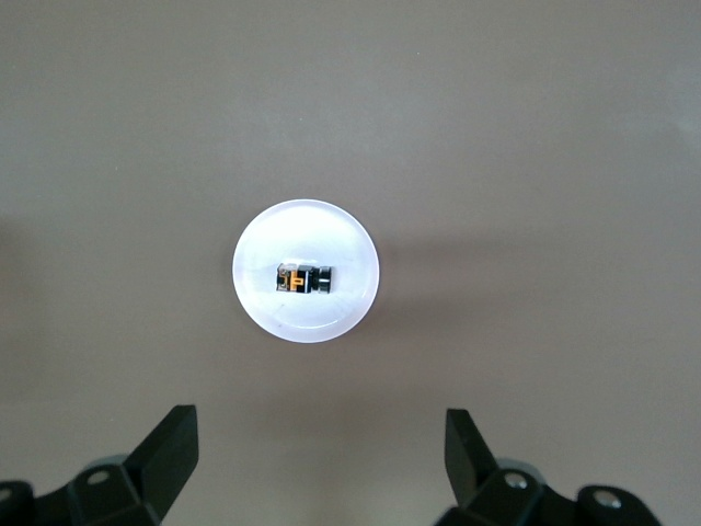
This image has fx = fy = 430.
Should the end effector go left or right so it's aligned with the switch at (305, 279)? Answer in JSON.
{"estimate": "left"}
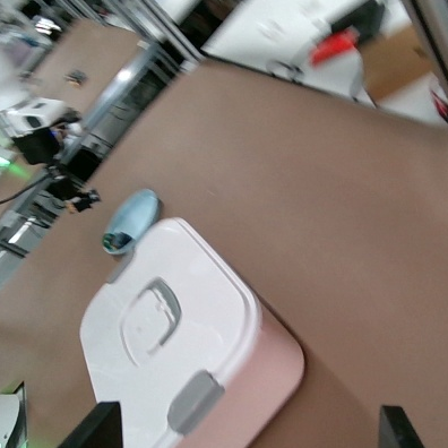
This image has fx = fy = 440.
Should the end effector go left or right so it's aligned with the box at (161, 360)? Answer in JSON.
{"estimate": "left"}
